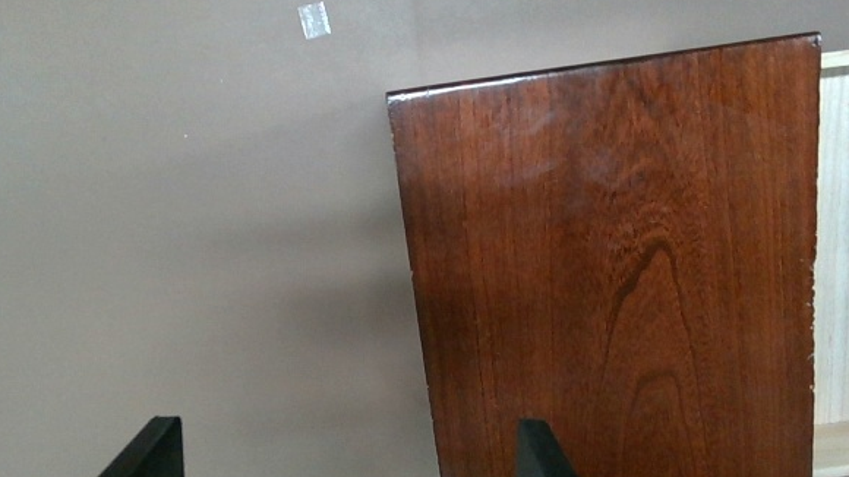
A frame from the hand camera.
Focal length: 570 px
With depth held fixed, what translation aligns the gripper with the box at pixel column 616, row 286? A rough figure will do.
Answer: 16 cm right, then 0 cm up
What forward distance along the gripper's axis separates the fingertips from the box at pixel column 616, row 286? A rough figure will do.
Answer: Roughly 20 cm
